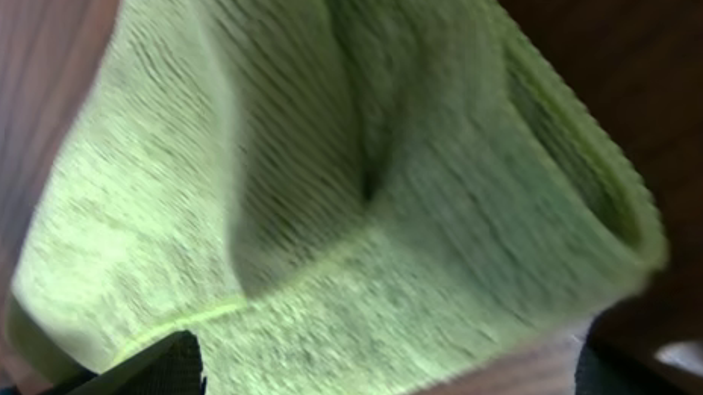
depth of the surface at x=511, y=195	0.076 m.
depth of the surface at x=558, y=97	0.071 m.
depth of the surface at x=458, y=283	0.089 m.
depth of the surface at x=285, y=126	0.090 m.
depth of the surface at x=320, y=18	0.085 m.
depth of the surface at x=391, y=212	0.093 m.
